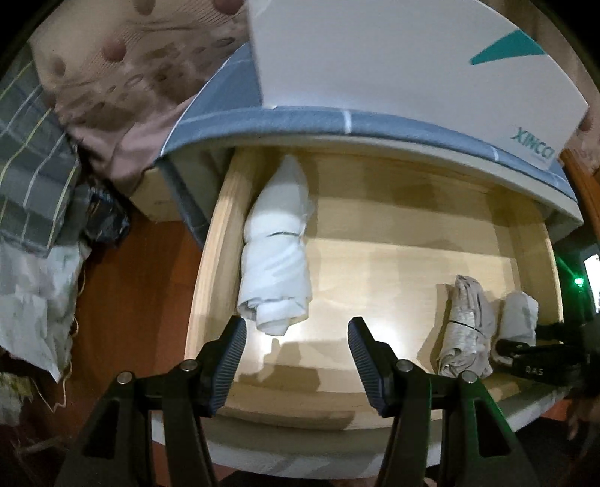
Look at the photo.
camera range to the open pale wooden drawer at x=356, y=409 (mm) = 128
farther from viewpoint the surface at x=434, y=316 vs the surface at x=478, y=221 = surface at x=478, y=221
the surface at x=293, y=441 depth value (mm) = 100
the surface at x=300, y=353 z distance from camera (mm) = 204
estimated depth of the surface at x=444, y=121 (mm) = 121
sensor-to-surface at x=384, y=133 distance (mm) = 122
the surface at x=443, y=236 camera distance (mm) = 244
est. distance the surface at x=293, y=441 to the open pale wooden drawer at x=356, y=409 (mm) = 51
